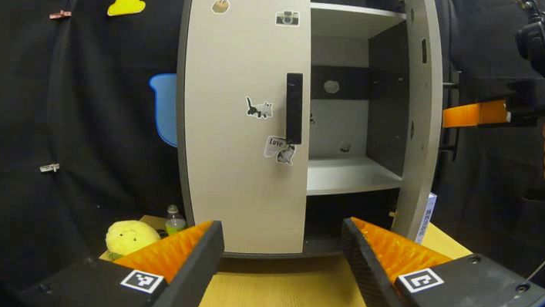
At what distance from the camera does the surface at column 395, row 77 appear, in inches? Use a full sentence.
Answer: The surface at column 395, row 77 sits 21.7 in from the camera.
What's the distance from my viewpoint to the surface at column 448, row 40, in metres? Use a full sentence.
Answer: From the viewpoint of this photo, the surface at column 448, row 40 is 0.884 m away.
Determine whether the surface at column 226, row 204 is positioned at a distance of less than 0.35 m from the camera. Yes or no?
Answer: no
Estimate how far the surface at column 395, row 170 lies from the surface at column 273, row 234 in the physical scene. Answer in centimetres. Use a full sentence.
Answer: The 3D distance between the surface at column 273, row 234 and the surface at column 395, row 170 comes to 36.5 cm.
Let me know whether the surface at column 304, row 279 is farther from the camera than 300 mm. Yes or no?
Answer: yes
